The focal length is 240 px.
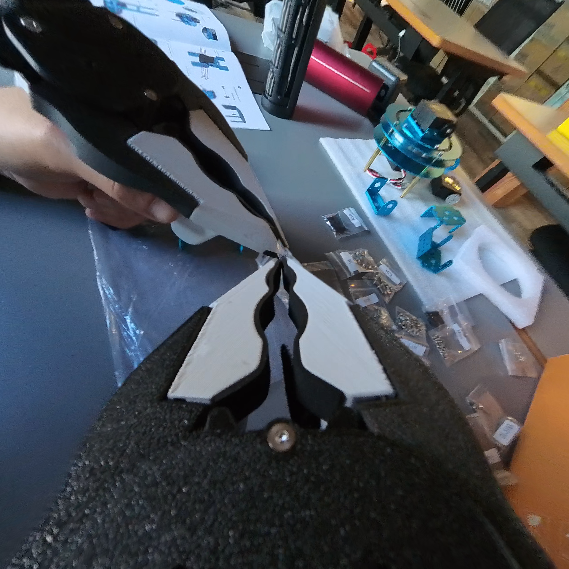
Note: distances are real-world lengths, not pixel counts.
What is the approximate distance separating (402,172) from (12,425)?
486mm

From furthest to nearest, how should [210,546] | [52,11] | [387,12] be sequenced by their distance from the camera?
1. [387,12]
2. [52,11]
3. [210,546]

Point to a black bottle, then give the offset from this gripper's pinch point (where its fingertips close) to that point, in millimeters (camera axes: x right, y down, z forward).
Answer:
(289, 55), offset (8, -294, 170)

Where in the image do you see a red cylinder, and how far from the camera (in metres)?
(345,77), 0.430 metres

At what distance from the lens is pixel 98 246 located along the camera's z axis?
20.5cm

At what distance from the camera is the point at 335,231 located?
0.298 metres

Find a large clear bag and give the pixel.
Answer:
(138, 292)

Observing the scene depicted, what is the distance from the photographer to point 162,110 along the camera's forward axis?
13.6cm

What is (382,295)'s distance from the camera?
0.273m

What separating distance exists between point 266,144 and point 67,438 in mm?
369

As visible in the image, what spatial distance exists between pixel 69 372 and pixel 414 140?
425 mm

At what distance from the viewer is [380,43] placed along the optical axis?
299.5 cm

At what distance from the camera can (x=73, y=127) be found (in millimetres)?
98

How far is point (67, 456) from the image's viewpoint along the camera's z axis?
0.142 m

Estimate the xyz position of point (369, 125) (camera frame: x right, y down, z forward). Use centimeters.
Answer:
(16.6, -30.9, 46.5)

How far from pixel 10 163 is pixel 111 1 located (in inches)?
17.55

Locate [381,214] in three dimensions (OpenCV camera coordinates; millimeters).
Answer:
(137, -99, 338)

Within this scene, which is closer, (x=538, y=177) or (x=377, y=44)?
(x=538, y=177)

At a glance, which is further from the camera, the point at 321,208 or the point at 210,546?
the point at 321,208

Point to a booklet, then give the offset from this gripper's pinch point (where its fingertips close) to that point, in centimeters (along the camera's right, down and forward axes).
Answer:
(215, 55), offset (-11.5, -36.8, 24.8)

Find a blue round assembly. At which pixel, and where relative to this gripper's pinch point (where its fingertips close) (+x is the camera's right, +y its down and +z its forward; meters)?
[415,141], offset (0.171, -0.169, 0.156)

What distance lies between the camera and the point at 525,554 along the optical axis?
4.0 cm
